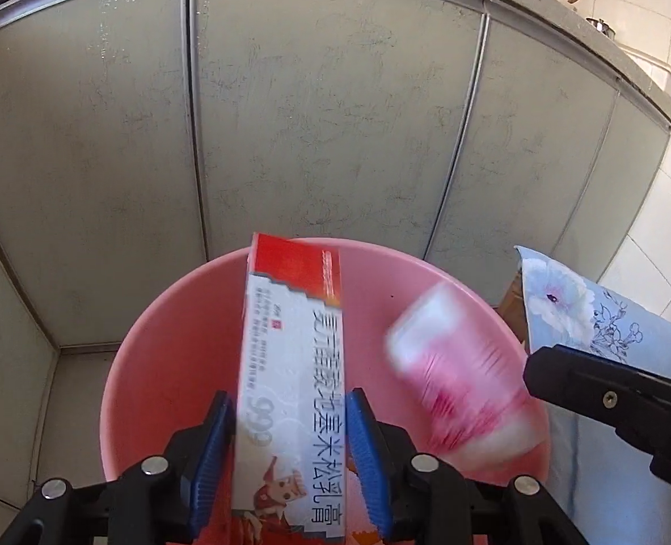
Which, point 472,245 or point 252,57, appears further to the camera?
point 472,245

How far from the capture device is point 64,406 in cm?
52.3

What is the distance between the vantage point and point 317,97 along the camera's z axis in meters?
0.421

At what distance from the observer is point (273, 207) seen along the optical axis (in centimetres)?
51.6

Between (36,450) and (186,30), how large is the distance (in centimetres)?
74.7

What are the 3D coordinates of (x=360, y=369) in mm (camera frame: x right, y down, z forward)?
(22, 81, 286)

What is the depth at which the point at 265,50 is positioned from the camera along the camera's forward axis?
0.361 m

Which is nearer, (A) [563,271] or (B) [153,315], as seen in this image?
(B) [153,315]

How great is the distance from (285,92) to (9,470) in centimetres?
72.3

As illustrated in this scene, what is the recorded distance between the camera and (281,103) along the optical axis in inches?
16.29

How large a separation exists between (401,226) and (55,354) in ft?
2.503

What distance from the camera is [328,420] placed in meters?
0.112

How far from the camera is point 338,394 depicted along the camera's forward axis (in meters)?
0.120

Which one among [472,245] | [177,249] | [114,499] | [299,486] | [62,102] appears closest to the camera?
[114,499]

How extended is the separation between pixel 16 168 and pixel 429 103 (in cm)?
60.7

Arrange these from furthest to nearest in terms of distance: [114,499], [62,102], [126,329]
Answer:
[126,329], [62,102], [114,499]

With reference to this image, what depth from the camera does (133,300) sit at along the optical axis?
0.554 metres

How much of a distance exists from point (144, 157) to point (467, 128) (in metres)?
0.476

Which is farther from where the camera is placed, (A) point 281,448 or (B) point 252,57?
(B) point 252,57

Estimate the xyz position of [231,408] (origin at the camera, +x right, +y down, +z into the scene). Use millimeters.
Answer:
(-34, 45, 107)

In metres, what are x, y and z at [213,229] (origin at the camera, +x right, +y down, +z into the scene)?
(-0.184, -0.068, 0.511)

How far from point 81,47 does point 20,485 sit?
684mm

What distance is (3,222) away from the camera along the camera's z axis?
0.366m
